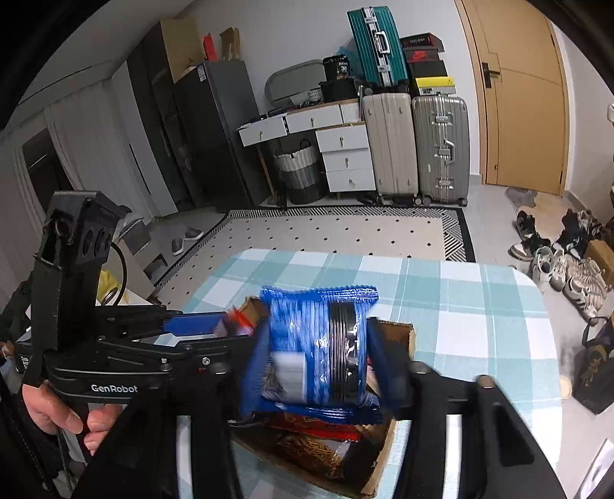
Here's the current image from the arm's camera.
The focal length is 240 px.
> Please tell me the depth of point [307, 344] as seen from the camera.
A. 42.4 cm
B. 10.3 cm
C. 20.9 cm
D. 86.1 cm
B.
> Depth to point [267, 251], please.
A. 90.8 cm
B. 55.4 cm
B.
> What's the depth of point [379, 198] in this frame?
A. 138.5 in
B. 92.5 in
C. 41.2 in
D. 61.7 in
D.
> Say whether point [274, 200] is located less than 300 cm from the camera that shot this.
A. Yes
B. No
A.
